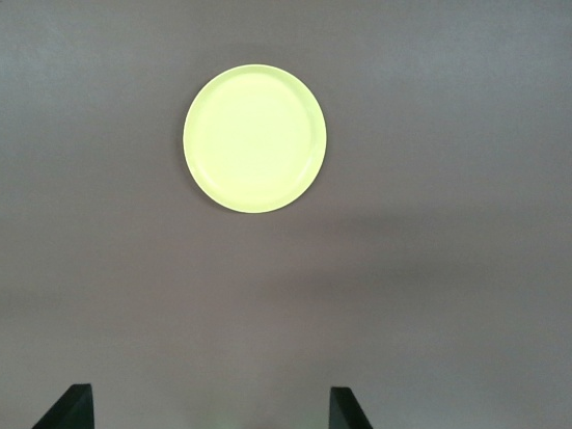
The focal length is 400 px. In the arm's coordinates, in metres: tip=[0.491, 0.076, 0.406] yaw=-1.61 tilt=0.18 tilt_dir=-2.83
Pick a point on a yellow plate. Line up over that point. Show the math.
Yellow plate: at (254, 139)
Spot straight below the gripper: (213, 213)
Error right in the image ~ 0.056 m
Error up in the image ~ 0.097 m
Image right, in the arm's axes = (cos(yaw), sin(yaw)) = (cos(-1.61), sin(-1.61)) = (-0.039, -0.999)
Image up, in the arm's axes = (-sin(yaw), cos(yaw)) = (0.999, -0.039)
Move = error right * image right + error up * image up = 0.056 * (-0.039, -0.999) + 0.097 * (0.999, -0.039) = (0.095, -0.060) m
New position = tip + move = (0.491, 0.076) + (0.095, -0.060) = (0.586, 0.016) m
Distance to move = sqrt(0.095**2 + (-0.060)**2) = 0.112 m
Lined up already (within 0.02 m)? 0.112 >= 0.02, so no
